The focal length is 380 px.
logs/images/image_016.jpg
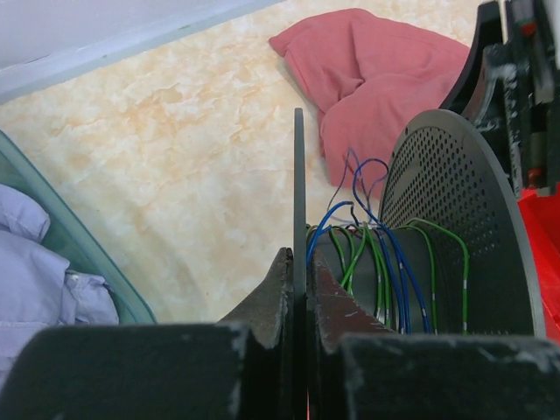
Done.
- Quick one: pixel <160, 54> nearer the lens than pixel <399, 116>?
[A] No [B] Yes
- A
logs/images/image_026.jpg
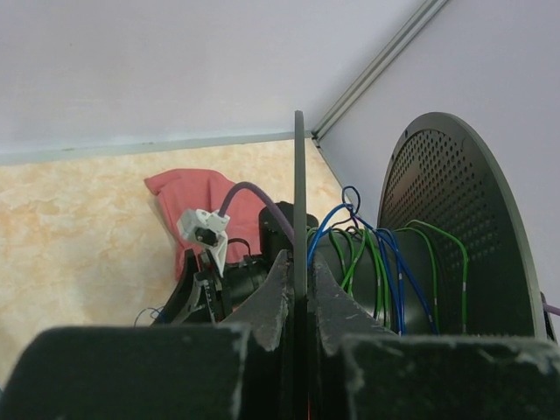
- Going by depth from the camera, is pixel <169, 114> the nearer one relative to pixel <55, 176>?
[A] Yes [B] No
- B
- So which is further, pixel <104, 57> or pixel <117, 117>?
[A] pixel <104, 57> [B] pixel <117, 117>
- B
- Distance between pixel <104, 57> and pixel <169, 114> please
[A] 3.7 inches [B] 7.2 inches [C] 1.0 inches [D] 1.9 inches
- B
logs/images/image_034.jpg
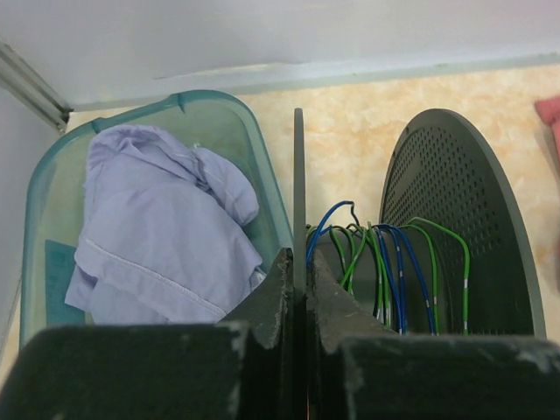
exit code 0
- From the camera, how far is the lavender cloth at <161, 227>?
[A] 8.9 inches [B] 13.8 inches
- B
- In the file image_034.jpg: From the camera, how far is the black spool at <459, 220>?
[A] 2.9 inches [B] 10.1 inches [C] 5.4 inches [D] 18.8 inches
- C
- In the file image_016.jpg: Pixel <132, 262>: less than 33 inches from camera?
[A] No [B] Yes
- B
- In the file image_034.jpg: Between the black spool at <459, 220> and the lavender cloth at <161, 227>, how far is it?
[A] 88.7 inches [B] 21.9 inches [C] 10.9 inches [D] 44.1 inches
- C
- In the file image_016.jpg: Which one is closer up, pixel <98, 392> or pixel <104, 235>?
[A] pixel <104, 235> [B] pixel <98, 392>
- B
